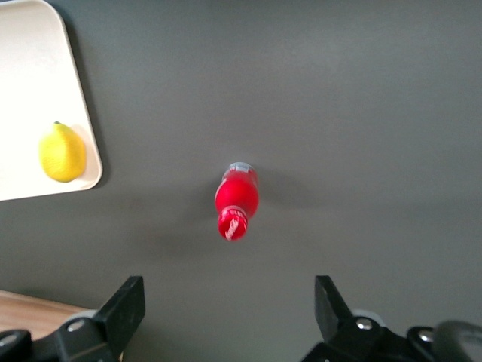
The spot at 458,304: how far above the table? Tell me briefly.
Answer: It's 0.000 m up.
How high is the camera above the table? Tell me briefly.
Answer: It's 0.416 m up.
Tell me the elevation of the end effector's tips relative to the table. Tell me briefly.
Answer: The drop is 0.279 m.
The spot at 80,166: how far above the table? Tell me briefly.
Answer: Its height is 0.023 m.
